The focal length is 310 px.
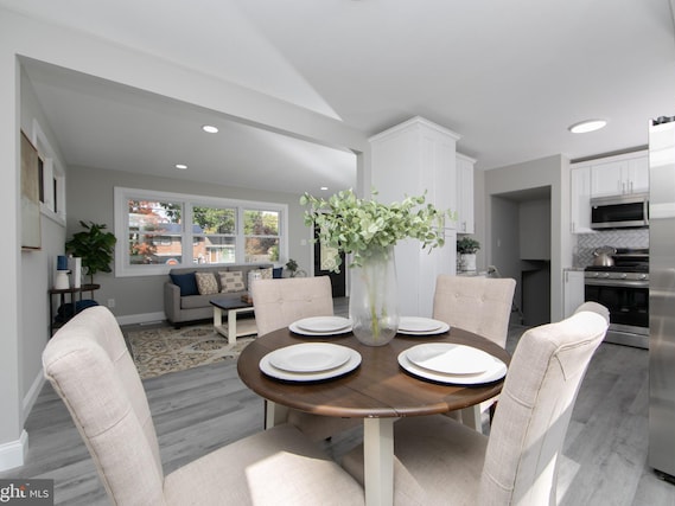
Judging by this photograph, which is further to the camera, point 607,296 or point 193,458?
point 607,296

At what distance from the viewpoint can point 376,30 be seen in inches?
71.6

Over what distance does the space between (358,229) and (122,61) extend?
2017 mm

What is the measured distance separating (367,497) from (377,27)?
7.17 feet

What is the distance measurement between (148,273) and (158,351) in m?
2.28

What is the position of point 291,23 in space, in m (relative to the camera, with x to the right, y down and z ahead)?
(-0.26, -1.30, 1.79)

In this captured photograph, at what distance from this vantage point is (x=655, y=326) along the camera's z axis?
153cm

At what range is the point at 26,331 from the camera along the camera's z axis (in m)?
2.35

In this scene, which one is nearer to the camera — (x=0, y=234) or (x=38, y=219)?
(x=0, y=234)

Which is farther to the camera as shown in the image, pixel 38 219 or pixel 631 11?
pixel 38 219

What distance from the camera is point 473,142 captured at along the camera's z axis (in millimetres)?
3569

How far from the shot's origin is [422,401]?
0.81 meters

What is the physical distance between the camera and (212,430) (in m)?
1.99

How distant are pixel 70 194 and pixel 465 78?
18.1 ft

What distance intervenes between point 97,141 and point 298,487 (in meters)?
4.55

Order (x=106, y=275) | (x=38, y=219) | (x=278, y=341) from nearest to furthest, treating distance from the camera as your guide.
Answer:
1. (x=278, y=341)
2. (x=38, y=219)
3. (x=106, y=275)

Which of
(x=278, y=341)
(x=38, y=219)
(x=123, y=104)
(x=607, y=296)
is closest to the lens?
(x=278, y=341)

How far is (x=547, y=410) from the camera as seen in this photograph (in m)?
0.63

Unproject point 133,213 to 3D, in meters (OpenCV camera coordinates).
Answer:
(-3.36, -0.65, 5.36)

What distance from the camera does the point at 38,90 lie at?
8.93 ft

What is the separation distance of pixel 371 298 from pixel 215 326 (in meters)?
3.74

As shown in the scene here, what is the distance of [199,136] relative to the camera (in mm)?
3715

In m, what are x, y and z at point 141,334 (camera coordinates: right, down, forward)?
(-2.59, 1.09, 4.30)
